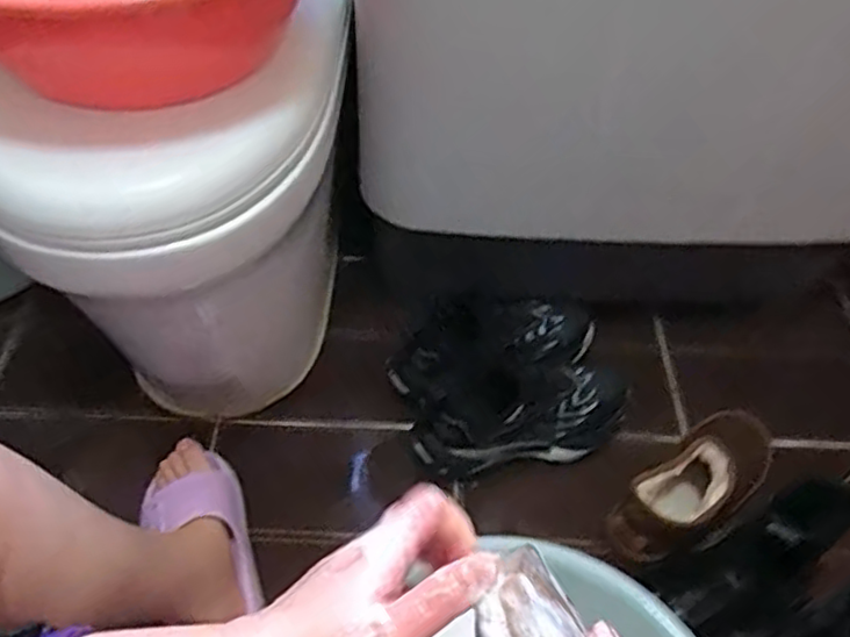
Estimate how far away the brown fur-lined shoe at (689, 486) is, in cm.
87.3
